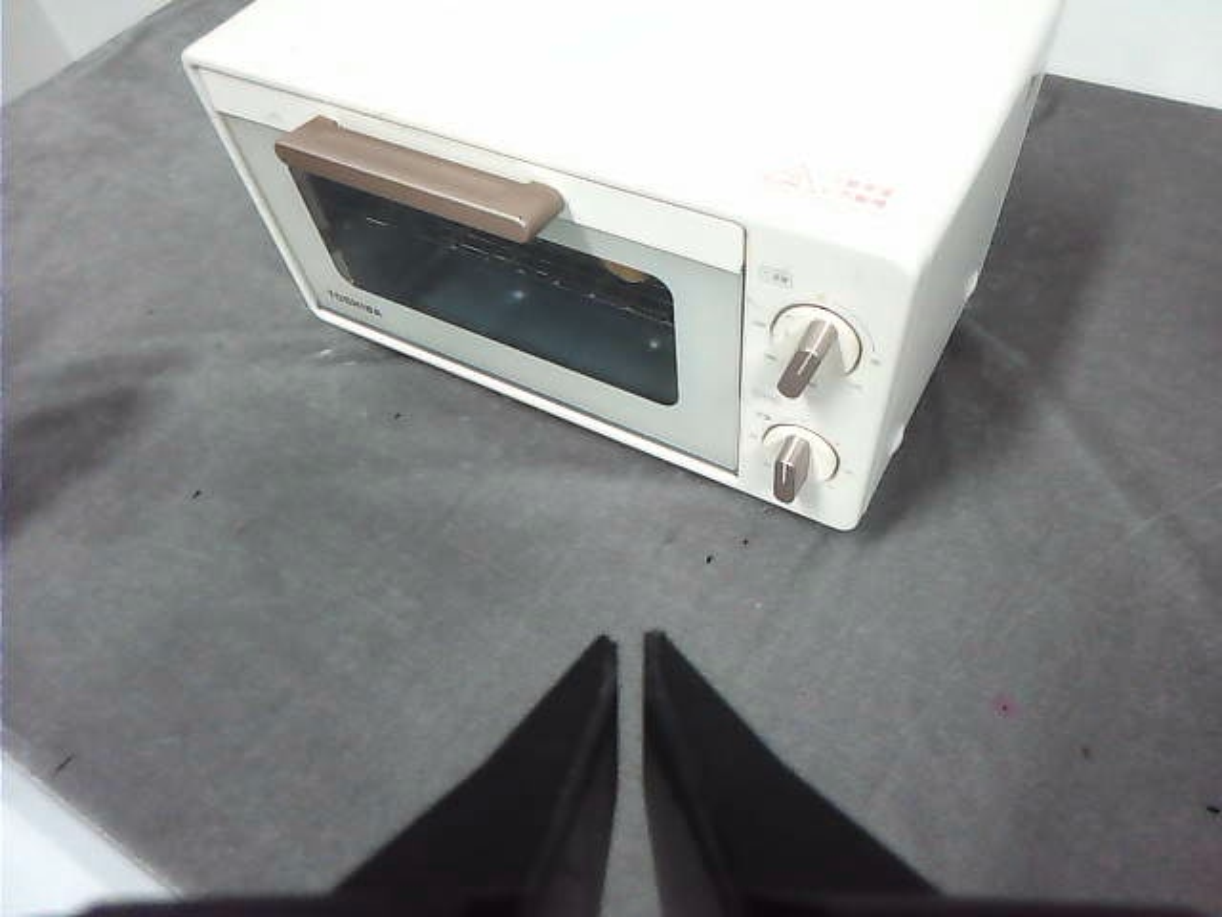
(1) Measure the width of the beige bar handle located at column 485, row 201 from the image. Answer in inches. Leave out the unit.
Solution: 0.9
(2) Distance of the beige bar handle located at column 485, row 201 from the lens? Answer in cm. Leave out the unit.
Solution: 35.4
